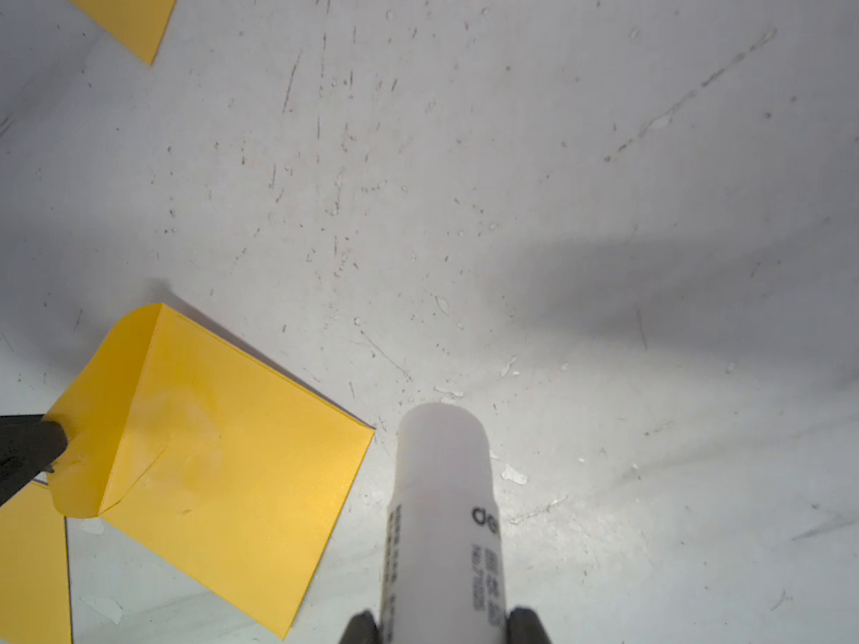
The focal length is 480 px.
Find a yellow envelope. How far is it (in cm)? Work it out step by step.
Position in the image: (209, 458)
Edges: (71, 385), (330, 533)
Apparent size = sqrt((330 - 71)^2 + (533 - 385)^2) = 298 px
True size ≈ 13.0 cm
Distance from the camera = focal length * true size / apparent size = 480 * 13.0 / 298 = 20.9 cm
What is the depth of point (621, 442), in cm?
17.0
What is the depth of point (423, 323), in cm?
18.4
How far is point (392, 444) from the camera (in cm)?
19.7
